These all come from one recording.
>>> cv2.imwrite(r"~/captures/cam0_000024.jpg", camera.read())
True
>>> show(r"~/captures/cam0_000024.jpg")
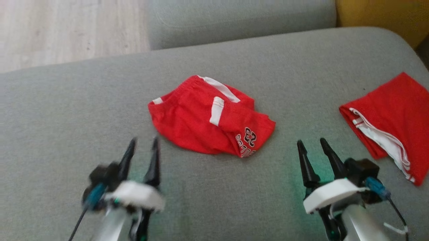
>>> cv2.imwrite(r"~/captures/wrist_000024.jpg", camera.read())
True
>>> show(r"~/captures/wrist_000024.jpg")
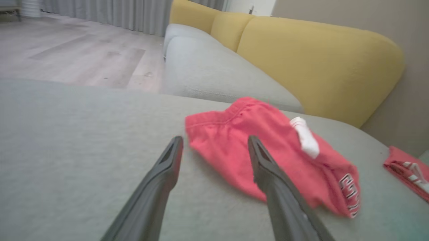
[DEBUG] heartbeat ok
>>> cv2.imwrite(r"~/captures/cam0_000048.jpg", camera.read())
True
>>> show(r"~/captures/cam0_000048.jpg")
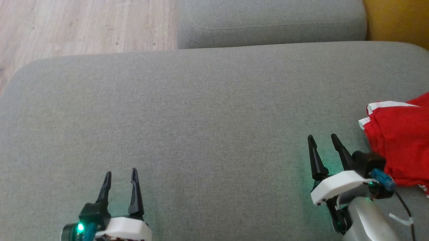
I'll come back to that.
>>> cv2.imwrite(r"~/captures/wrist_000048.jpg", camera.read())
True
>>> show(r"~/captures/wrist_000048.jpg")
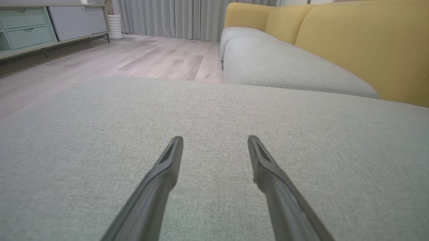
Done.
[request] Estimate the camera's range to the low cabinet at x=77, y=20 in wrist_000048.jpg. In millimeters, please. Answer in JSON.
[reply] {"estimate_mm": 1788}
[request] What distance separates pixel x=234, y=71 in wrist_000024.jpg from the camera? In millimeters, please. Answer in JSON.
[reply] {"estimate_mm": 691}
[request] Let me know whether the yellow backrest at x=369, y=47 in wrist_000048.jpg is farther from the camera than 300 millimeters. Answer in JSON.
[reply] {"estimate": true}
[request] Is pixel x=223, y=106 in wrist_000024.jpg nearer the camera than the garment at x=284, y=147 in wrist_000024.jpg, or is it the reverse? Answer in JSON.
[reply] {"estimate": "garment at x=284, y=147 in wrist_000024.jpg"}
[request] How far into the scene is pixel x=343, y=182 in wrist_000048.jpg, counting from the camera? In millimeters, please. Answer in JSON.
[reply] {"estimate_mm": 172}
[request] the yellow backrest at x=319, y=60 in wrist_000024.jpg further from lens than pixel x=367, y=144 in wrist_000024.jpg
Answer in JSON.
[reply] {"estimate": true}
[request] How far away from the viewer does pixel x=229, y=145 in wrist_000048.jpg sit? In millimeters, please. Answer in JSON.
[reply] {"estimate_mm": 204}
